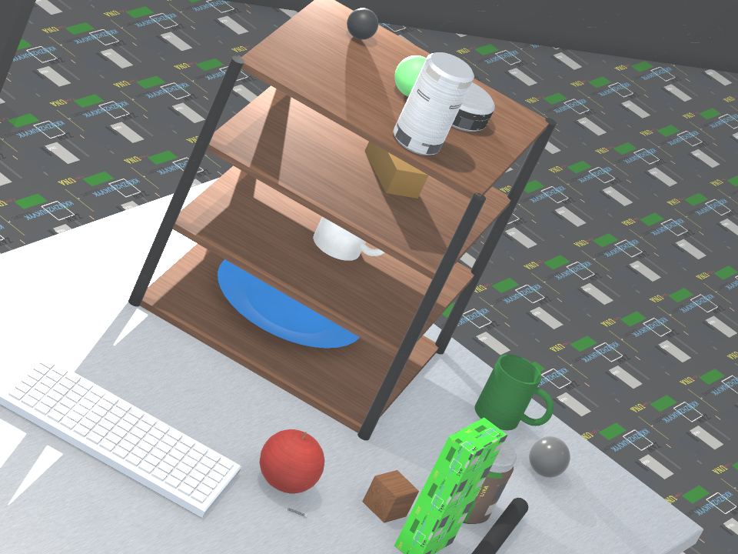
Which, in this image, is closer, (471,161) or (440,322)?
(471,161)

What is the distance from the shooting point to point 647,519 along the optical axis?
171.94 inches

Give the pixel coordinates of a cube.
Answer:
(390,496)

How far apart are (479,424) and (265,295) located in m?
0.516

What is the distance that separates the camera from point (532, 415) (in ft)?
14.687

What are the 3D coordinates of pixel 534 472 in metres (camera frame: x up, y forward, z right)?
(-0.268, 4.355, 0.228)

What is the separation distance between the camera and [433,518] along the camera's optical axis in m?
4.032

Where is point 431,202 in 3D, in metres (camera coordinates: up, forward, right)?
(0.100, 4.288, 0.085)

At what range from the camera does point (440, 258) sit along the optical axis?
417.2 cm

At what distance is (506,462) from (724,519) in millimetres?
2044

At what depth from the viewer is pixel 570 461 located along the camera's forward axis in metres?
4.415

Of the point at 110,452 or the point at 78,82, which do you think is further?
the point at 78,82

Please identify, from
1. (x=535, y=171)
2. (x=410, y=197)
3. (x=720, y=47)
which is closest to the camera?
(x=410, y=197)

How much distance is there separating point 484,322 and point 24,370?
2420 millimetres

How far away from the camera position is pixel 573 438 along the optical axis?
4.467m

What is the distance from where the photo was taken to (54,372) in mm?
4072

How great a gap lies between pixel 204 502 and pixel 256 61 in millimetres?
590

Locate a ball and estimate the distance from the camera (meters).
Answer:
(362, 24), 4.277 meters

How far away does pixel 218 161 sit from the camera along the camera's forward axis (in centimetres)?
649.5
